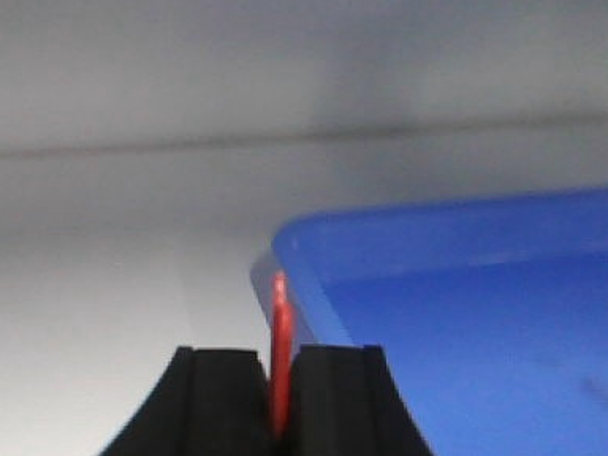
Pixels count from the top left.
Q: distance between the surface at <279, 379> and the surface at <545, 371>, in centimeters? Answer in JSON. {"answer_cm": 28}
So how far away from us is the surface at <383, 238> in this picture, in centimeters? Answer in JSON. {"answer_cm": 42}
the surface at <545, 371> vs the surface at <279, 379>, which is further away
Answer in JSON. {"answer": "surface at <545, 371>"}
